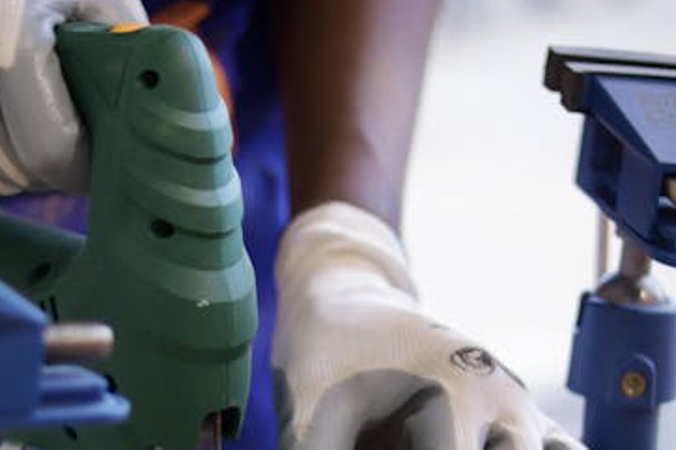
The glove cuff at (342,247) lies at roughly 1107 mm from the camera.
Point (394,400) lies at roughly 982 mm from the camera.
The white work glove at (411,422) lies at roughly 970 mm from the camera.
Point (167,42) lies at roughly 877 mm from the camera.
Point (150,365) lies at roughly 890 mm from the camera.
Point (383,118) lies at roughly 1243 mm from the camera.
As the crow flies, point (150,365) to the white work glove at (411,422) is 127 mm.
